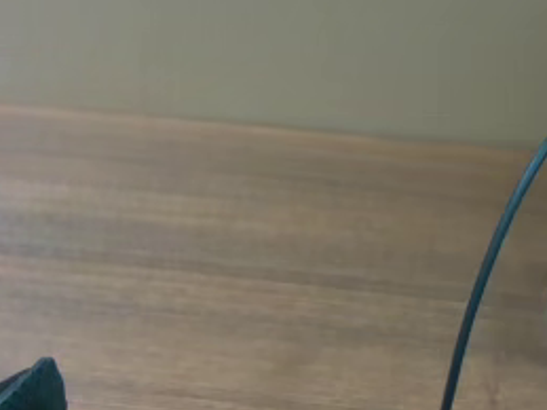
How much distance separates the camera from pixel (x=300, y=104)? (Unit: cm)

It's about 63.2 centimetres away.

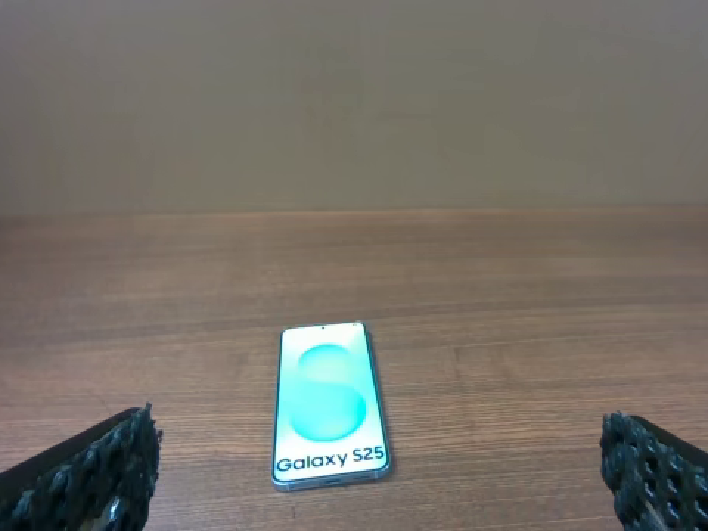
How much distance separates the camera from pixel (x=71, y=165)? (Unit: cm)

It's about 60.1 centimetres away.

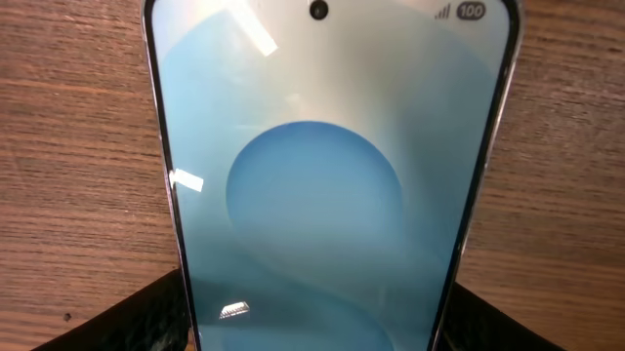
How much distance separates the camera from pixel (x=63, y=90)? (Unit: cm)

It's about 7.4 centimetres away.

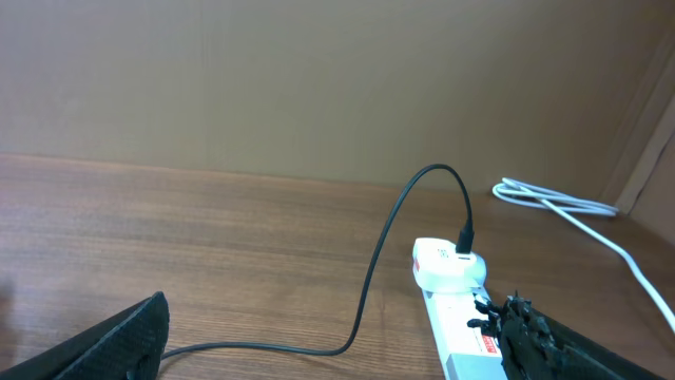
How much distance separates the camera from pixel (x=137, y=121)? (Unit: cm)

It's about 59.8 centimetres away.

